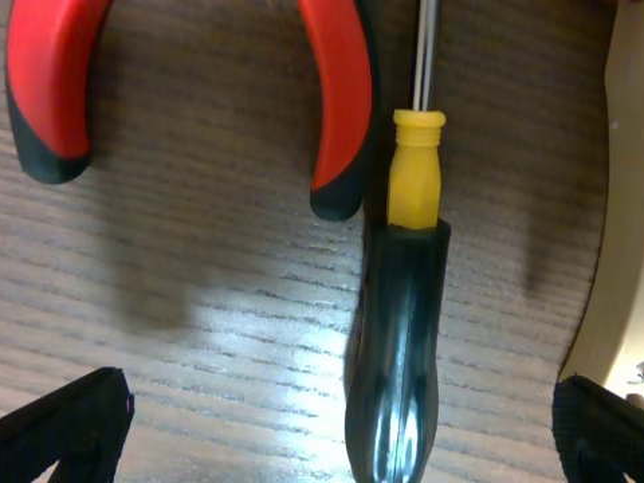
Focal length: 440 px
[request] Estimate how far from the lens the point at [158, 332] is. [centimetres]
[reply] 11.6 centimetres
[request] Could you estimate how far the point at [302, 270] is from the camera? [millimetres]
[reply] 110 millimetres
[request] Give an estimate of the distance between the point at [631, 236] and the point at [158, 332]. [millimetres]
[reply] 117 millimetres
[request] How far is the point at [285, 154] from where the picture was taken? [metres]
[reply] 0.099 metres
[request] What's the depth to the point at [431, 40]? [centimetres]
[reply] 8.2 centimetres
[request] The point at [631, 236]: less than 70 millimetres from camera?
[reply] no
